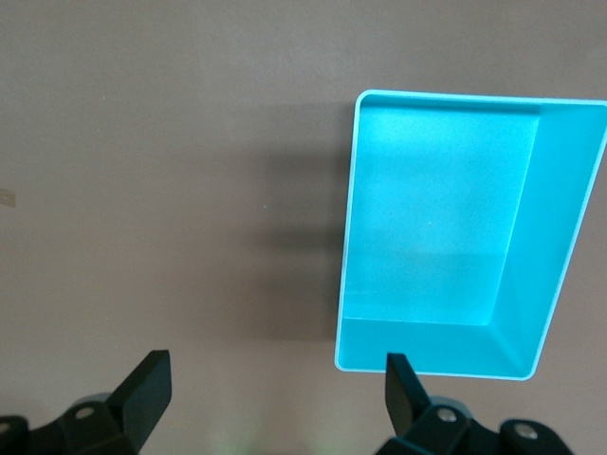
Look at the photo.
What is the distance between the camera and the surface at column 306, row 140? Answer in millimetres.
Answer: Around 453 mm.
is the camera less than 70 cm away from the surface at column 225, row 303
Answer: yes
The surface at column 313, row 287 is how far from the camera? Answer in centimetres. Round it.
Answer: Estimated at 52 cm.
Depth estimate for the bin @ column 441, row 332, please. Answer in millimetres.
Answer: It's roughly 514 mm from the lens.
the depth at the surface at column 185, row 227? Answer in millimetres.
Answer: About 497 mm from the camera.
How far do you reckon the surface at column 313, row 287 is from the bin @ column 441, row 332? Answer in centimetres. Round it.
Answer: Roughly 19 cm in a straight line.
